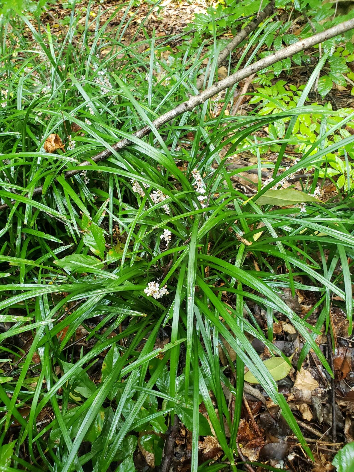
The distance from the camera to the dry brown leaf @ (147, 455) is 15 inches.
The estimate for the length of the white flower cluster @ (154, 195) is 3 inches.
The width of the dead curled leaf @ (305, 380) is 1 inch.
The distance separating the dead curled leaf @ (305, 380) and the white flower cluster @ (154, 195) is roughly 14 inches.
